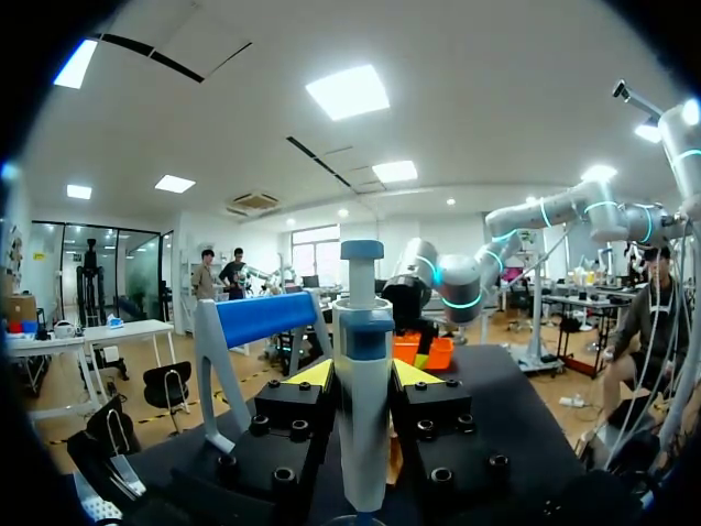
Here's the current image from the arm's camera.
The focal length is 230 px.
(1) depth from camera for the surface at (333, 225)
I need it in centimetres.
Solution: ~609.0 cm
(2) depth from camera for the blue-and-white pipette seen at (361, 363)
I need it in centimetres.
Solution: ~8.7 cm
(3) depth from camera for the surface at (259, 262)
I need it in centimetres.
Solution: ~579.6 cm
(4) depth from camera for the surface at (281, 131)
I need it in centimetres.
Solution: ~217.1 cm
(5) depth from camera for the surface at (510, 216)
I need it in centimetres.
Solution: ~65.0 cm
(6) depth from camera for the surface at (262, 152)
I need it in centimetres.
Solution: ~254.6 cm
